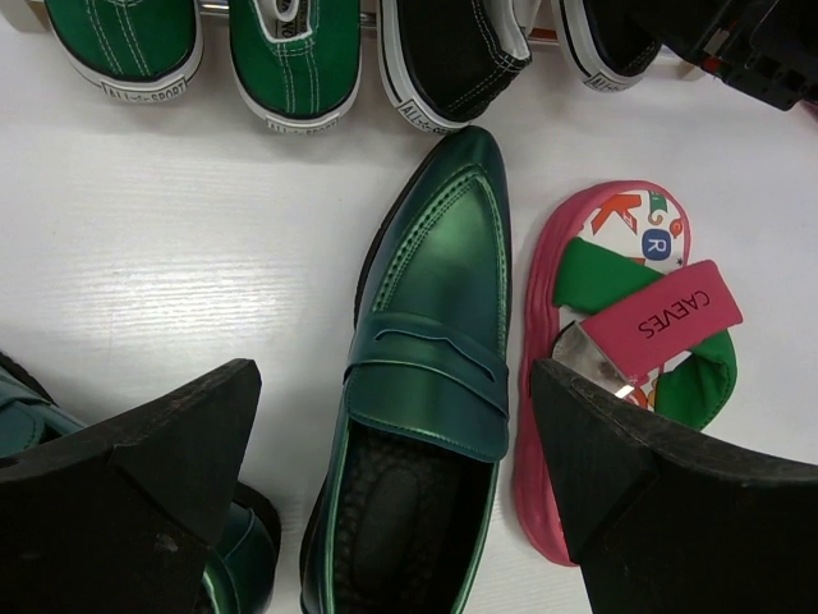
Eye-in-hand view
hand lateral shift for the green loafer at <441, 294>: 2.2 cm right
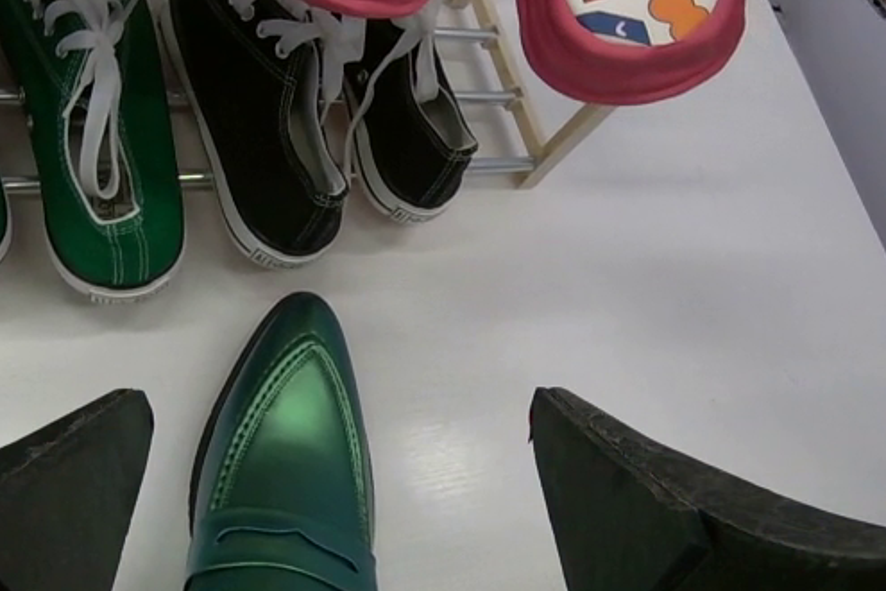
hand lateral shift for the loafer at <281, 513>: 3.2 cm left
